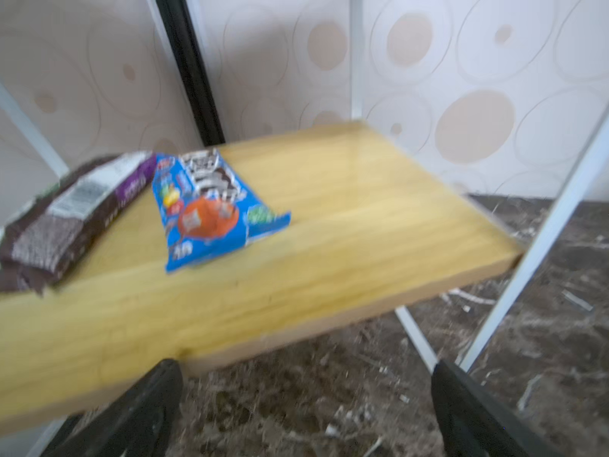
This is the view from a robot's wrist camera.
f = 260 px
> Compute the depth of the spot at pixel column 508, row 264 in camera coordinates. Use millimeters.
It's roughly 120 mm from the lens.
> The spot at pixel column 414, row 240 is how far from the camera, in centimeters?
Depth: 13.2 cm.
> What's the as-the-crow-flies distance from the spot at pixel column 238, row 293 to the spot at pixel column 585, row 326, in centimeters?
Around 34.5 cm, point to point.
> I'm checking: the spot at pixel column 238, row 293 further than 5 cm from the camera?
Yes
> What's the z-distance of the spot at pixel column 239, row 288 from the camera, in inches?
About 4.8 in.
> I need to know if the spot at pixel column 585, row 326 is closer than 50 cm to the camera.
Yes
